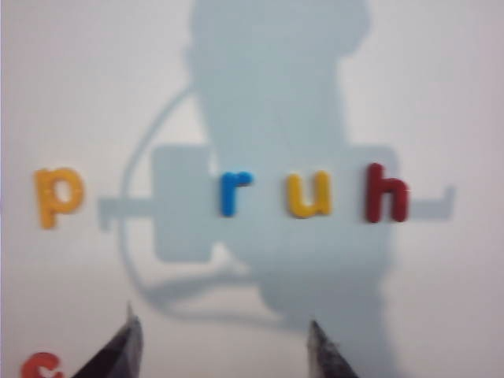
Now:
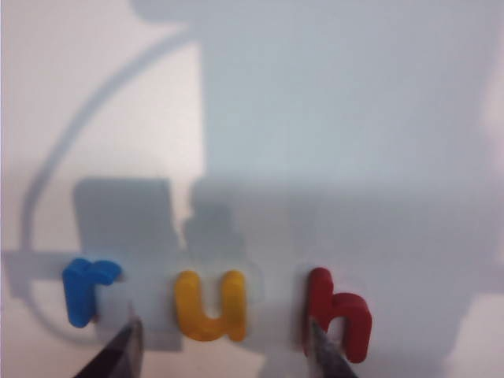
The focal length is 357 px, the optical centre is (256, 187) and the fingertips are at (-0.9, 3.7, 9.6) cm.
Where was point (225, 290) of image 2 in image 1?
[317, 181]
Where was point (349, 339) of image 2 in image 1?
[394, 206]
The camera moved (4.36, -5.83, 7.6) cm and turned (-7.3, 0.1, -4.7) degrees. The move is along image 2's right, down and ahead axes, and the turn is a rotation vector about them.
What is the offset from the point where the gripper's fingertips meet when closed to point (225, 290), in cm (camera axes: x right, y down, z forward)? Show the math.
In image 1: (317, 181)
Lens distortion: small
With the camera's turn undone = (317, 181) rotated by (7.3, -0.1, 4.7) degrees = (319, 140)
Parallax in y = 140 - 290 = -150 px
Pixels from centre = 140 - 187 = -47 px
Depth = (focal length * move down - pixels from centre * move ahead) / parallax = (357 * (-5.83) - (-47) * 7.6) / (-150) = (-2081.31 - (-357.2)) / (-150) = -1724.11 / (-150) = 11.5 cm
Right of the camera = (x - centre x) * depth / focal length = (225 - 256) * 11.5 / 357 = -1.0 cm
Down from the camera = (y - centre y) * depth / focal length = (290 - 187) * 11.5 / 357 = 3.3 cm
Offset = (right, down, depth) - fingertips = (-1.0, 3.3, 11.5) - (-0.9, 3.7, 9.6) = (-0.1, -0.4, 1.9) cm
Is that point where the fingertips would close? no
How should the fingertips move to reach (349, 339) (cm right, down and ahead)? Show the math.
In image 1: (394, 206)
Lens distortion: small
With the camera's turn undone = (394, 206) rotated by (7.3, -0.1, 4.7) degrees = (393, 172)
Parallax in y = 172 - 339 = -167 px
Pixels from centre = 172 - 187 = -15 px
Depth = (focal length * move down - pixels from centre * move ahead) / parallax = (357 * (-5.83) - (-15) * 7.6) / (-167) = (-2081.31 - (-114)) / (-167) = -1967.31 / (-167) = 11.8 cm
Right of the camera = (x - centre x) * depth / focal length = (349 - 256) * 11.8 / 357 = 3.1 cm
Down from the camera = (y - centre y) * depth / focal length = (339 - 187) * 11.8 / 357 = 5.0 cm
Offset = (right, down, depth) - fingertips = (3.1, 5.0, 11.8) - (-0.9, 3.7, 9.6) = (4.0, 1.3, 2.2) cm
Is that point where the fingertips would close? no
